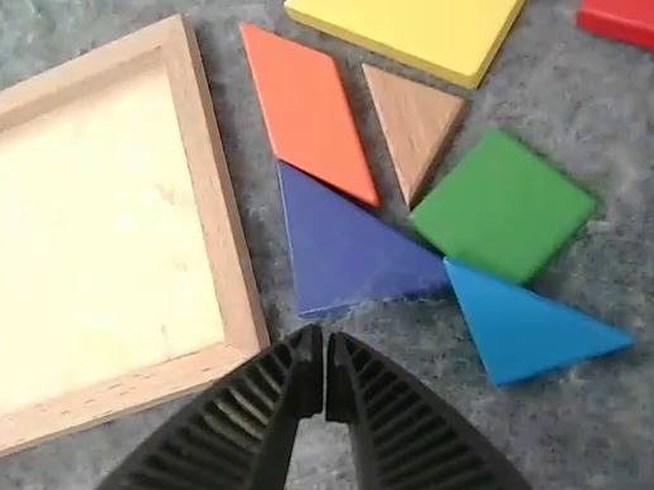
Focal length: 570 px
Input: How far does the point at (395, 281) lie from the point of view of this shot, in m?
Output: The point at (395, 281) has a depth from the camera of 0.149 m.
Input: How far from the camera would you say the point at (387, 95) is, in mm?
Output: The distance between the lens and the point at (387, 95) is 163 mm.
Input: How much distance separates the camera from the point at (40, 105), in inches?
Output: Measured from the camera, the point at (40, 105) is 8.0 in away.
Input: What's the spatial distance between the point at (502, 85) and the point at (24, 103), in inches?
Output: Going straight from the point at (502, 85) to the point at (24, 103) covers 6.4 in.
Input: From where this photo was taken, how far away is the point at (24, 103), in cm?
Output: The point at (24, 103) sits 20.6 cm from the camera.
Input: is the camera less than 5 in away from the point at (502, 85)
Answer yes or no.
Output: No
